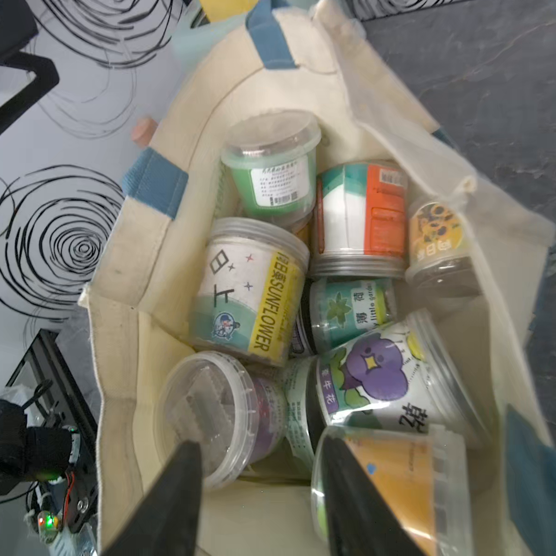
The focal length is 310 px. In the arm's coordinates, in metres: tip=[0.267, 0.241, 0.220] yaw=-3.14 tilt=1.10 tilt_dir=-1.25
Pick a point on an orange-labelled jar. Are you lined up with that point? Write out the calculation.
Orange-labelled jar: pixel (399, 477)
Spot straight below the gripper: (397, 470)
Gap right in the picture ≈ 0.024 m
Gap up in the picture ≈ -0.005 m
Picture right, in the arm's axes = (cos(yaw), sin(yaw)) = (cos(-3.14), sin(-3.14)) = (-1.000, -0.002)
Picture up, in the arm's axes = (-sin(yaw), cos(yaw)) = (0.002, -1.000)
Move = gap right · picture right + gap up · picture up = 0.024 · (-1.000, -0.002) + (-0.005) · (0.002, -1.000) = (-0.024, 0.005) m
Goal = tip + move = (0.267, 0.241) + (-0.024, 0.005) = (0.243, 0.246) m
Distance to move = √((-0.024)² + 0.005²) = 0.025 m
Lined up (within 0.02 m)? 0.025 ≥ 0.02, so no
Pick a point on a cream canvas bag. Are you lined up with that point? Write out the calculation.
Cream canvas bag: pixel (133, 336)
Spot straight below the gripper: (397, 470)
Gap right in the picture ≈ -0.100 m
Gap up in the picture ≈ 0.059 m
Picture right, in the arm's axes = (cos(yaw), sin(yaw)) = (cos(-3.14), sin(-3.14)) = (-1.000, -0.002)
Picture up, in the arm's axes = (-sin(yaw), cos(yaw)) = (0.002, -1.000)
Move = gap right · picture right + gap up · picture up = -0.100 · (-1.000, -0.002) + 0.059 · (0.002, -1.000) = (0.100, -0.059) m
Goal = tip + move = (0.267, 0.241) + (0.100, -0.059) = (0.367, 0.182) m
Distance to move = √(0.100² + (-0.059)²) = 0.116 m
Lined up (within 0.02 m)? 0.116 ≥ 0.02, so no
